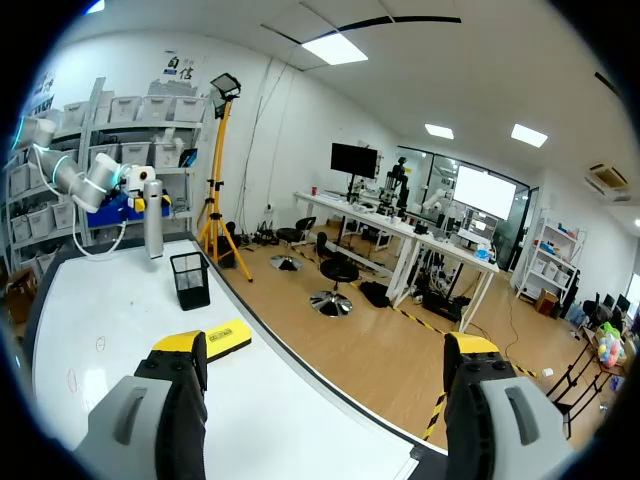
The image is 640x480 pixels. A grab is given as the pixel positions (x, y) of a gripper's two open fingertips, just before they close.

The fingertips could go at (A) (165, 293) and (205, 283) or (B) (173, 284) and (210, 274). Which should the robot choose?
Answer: B

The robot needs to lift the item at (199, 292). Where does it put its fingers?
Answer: [[171, 281], [210, 273]]

